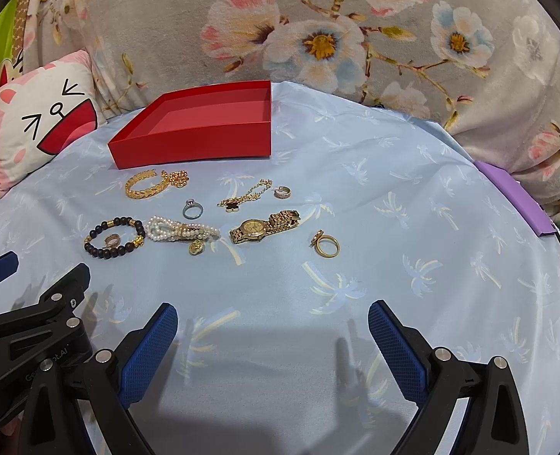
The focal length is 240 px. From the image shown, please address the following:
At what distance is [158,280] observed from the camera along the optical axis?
0.522ft

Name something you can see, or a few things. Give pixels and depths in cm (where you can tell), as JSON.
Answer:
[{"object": "pearl bracelet", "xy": [181, 231]}, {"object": "clover chain", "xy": [249, 196]}, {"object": "silver ring", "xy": [193, 210]}, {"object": "cartoon cat pillow", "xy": [41, 115]}, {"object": "gold bangle", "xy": [145, 187]}, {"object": "empty red box", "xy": [195, 150], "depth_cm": 29.1}]

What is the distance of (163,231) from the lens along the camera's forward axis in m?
0.192

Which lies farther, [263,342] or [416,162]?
[416,162]

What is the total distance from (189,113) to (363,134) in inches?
13.49

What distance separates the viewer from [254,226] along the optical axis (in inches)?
8.01

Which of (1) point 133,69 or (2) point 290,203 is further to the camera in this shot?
(1) point 133,69

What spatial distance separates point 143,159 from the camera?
291 mm

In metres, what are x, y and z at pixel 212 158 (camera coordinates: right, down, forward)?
(-0.092, -0.096, 0.310)

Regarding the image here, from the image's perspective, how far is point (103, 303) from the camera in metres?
0.137

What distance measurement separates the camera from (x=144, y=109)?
358 mm

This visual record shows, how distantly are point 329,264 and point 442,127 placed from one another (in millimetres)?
506

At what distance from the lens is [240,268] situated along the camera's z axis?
6.88 inches

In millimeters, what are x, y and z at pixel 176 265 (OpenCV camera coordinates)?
(-80, 29, 172)

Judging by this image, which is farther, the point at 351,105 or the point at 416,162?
the point at 351,105

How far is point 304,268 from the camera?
17.8 cm

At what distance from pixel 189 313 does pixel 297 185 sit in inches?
7.03

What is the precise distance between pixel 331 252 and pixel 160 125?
1.350 feet
